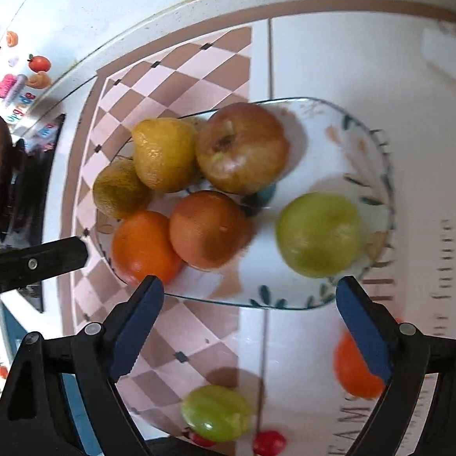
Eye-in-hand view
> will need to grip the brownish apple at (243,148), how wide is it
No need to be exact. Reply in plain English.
The brownish apple at (243,148) has a width of 6 cm.
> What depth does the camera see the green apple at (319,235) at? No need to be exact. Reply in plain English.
From the lens, the green apple at (319,235) is about 12 cm away.
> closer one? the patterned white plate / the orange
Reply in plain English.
Between the patterned white plate and the orange, the one that comes first in depth is the orange.
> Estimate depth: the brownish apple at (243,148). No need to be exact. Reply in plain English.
The brownish apple at (243,148) lies at roughly 14 cm from the camera.
